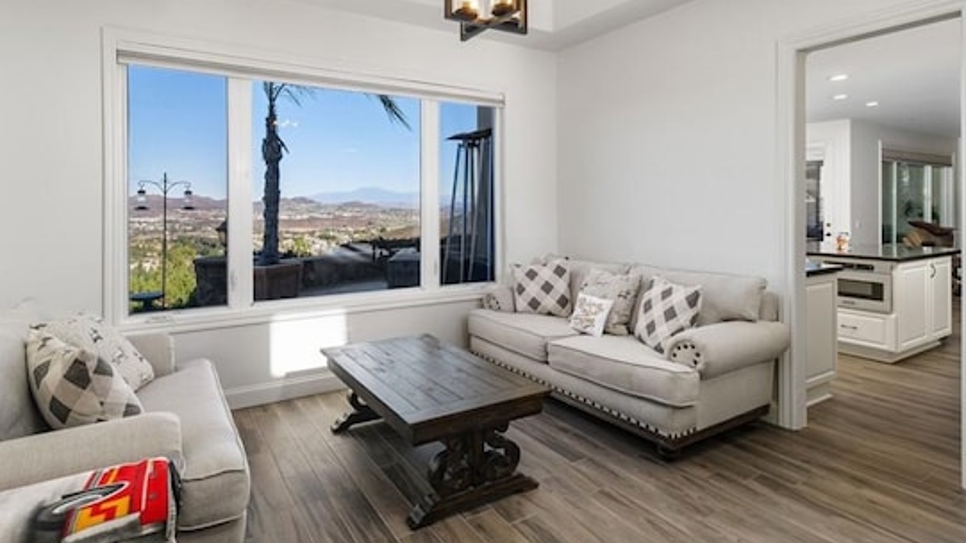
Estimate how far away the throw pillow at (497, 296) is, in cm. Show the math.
Edges: (480, 298), (514, 298)
Actual size ≈ 28.2 cm
Apparent size = 514 − 480 = 34 px
Focal length ≈ 500 px
Distance = focal length × actual size ÷ apparent size = 500 × 28.2 ÷ 34 = 414.7 cm
